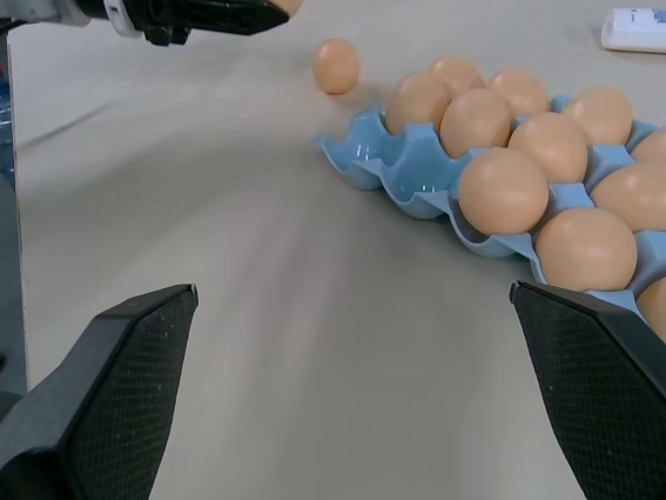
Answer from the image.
Depth to pixel (x=598, y=278), please.
about 19.3 cm
checking depth order, pixel (x=287, y=224) or pixel (x=331, y=50) nearer the camera?
pixel (x=287, y=224)
Of pixel (x=343, y=326) and pixel (x=105, y=491), which one is farther from the camera?
pixel (x=343, y=326)
I'm wondering how far pixel (x=443, y=264) is from pixel (x=287, y=224).
about 9.3 cm
Estimate the real-world distance between pixel (x=598, y=278) and pixel (x=331, y=50).
about 26.7 cm
Pixel (x=443, y=264) or pixel (x=593, y=498), farther from camera?
pixel (x=443, y=264)
